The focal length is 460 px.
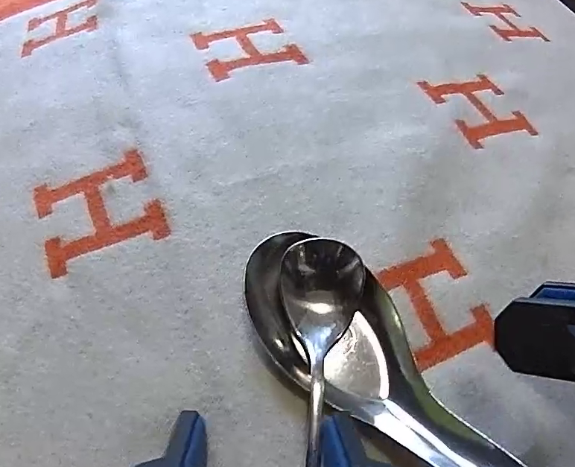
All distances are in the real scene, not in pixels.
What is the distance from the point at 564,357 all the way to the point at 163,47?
212 millimetres

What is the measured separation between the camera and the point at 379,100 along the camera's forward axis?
19.6cm

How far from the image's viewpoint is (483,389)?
130 mm

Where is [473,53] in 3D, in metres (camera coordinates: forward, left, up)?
(0.226, -0.102, 0.103)

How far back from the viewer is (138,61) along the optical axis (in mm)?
205

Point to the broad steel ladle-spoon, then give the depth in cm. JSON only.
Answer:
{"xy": [378, 372], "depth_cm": 12.6}

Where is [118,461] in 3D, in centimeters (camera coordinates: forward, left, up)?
(11.2, 4.8, -6.4)

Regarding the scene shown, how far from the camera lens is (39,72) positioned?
0.665ft

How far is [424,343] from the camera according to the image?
137mm

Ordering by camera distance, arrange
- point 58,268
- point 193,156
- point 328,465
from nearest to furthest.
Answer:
point 328,465 → point 58,268 → point 193,156

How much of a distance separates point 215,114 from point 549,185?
146 mm

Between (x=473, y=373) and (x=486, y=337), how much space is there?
0.046 feet

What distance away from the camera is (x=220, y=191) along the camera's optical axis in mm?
164

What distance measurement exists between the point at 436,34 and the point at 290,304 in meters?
0.19

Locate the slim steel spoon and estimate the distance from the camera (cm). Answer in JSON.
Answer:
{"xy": [315, 404], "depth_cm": 12.0}

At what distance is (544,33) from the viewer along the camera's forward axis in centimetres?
25.5

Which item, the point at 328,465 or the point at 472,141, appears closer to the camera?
the point at 328,465

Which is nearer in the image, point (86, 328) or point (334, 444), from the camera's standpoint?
point (334, 444)

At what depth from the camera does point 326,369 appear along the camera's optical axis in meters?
0.13
